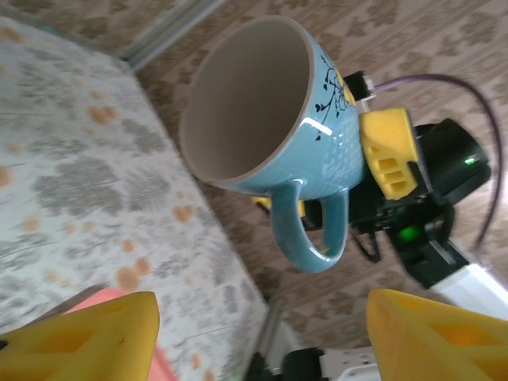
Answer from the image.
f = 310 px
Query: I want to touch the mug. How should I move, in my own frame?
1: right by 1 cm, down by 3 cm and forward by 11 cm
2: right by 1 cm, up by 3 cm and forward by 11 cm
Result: 2: right by 1 cm, up by 3 cm and forward by 11 cm
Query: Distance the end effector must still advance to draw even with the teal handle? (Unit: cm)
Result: 4 cm
